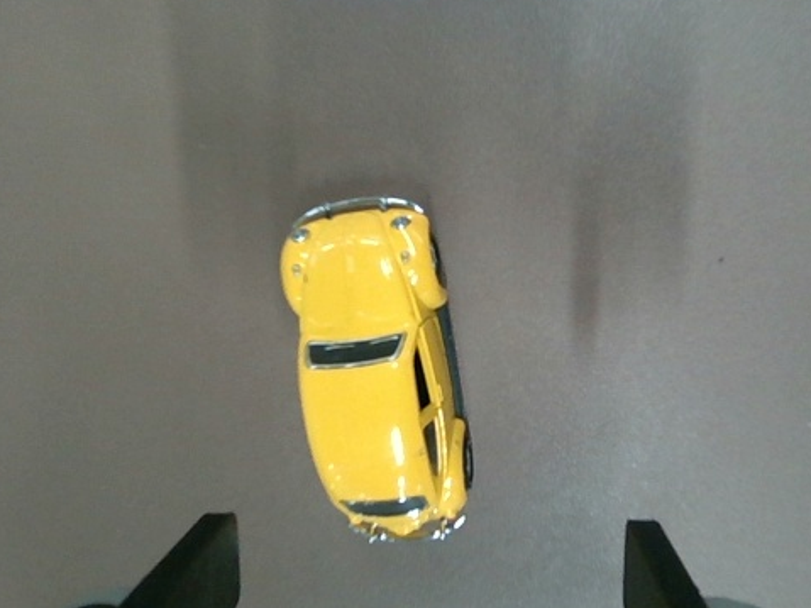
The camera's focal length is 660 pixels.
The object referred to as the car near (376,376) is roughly 0.110m long.
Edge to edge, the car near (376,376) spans 0.051m.
